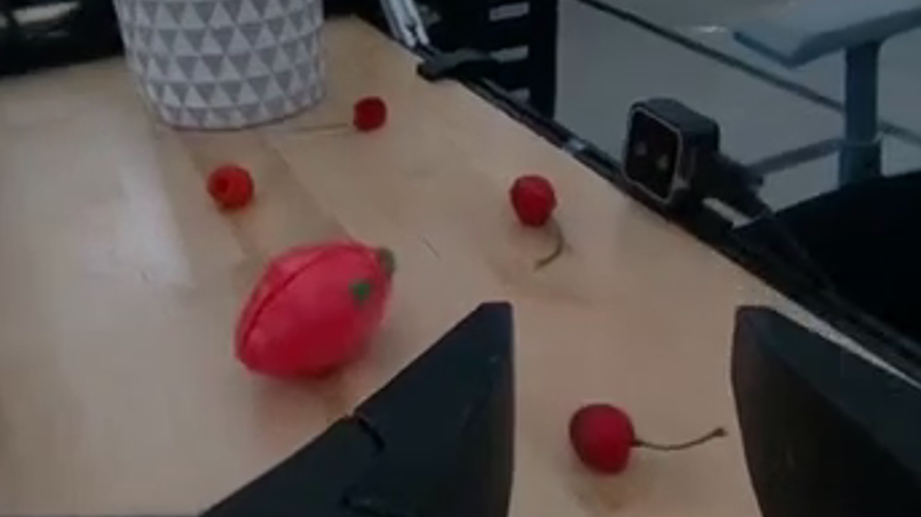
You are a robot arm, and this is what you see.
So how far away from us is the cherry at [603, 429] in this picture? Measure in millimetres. 312
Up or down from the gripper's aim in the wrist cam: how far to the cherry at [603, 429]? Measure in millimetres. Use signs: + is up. -128
